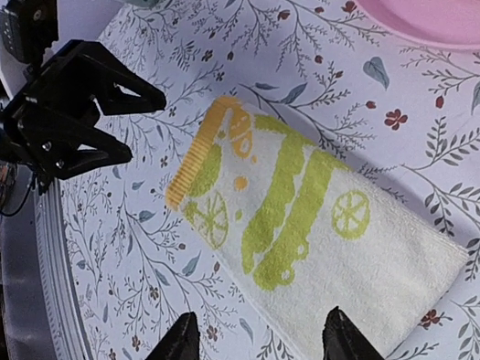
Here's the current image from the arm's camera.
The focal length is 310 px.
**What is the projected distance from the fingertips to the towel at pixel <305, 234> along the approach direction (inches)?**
4.5 inches.

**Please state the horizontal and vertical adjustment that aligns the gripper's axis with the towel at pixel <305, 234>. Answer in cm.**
Right 3.4 centimeters and down 5.0 centimeters.

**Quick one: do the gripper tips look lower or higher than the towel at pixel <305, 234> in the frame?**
Lower.

